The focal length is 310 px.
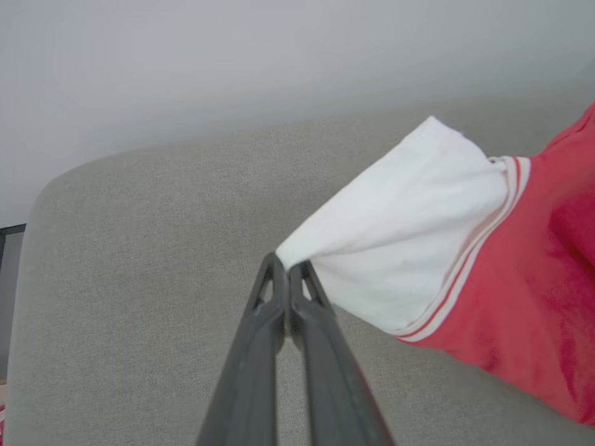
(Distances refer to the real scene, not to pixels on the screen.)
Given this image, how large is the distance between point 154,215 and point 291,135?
19.7 cm

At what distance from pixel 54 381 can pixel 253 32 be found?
451mm

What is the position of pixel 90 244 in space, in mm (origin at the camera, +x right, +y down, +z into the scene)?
(-235, 25, 337)

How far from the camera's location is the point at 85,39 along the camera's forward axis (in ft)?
1.188

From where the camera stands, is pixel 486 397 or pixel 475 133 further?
pixel 475 133

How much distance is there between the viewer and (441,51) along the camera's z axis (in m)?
0.453

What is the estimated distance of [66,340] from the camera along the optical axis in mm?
294

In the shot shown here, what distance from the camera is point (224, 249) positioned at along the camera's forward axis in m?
0.326

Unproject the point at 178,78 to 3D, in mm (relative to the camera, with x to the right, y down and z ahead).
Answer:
(-174, -212, 433)

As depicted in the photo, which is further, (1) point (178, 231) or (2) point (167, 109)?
(2) point (167, 109)

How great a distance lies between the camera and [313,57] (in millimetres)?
435

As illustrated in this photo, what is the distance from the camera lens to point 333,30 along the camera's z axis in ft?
1.317

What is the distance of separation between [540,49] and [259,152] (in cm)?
48.2

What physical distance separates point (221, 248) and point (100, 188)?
0.183m

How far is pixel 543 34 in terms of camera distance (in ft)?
1.465

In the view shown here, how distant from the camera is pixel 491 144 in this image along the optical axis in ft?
1.275

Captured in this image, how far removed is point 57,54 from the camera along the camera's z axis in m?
0.371

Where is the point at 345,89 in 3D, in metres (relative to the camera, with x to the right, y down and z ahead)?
(0.078, -0.218, 0.494)

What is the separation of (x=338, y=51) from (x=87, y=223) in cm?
40.2

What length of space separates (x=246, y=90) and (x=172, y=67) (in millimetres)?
110

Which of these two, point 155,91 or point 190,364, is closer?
point 190,364
